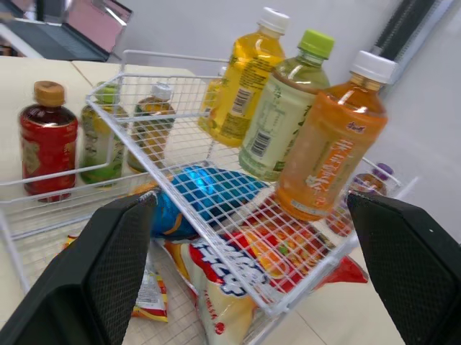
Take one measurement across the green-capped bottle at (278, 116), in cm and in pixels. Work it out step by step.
True size: about 16.1 cm
Opposite edges: (249, 171), (324, 35)
Apparent size = sqrt((324 - 249)^2 + (171 - 35)^2) = 155 px
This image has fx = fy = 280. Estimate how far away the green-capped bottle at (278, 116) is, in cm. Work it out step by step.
Depth = focal length * true size / apparent size = 280 * 16.1 / 155 = 29.1 cm
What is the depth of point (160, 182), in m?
0.222
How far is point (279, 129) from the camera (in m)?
0.296
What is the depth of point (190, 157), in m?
0.557
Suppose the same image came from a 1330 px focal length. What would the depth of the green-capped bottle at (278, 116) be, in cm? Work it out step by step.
Depth = focal length * true size / apparent size = 1330 * 16.1 / 155 = 138.1 cm
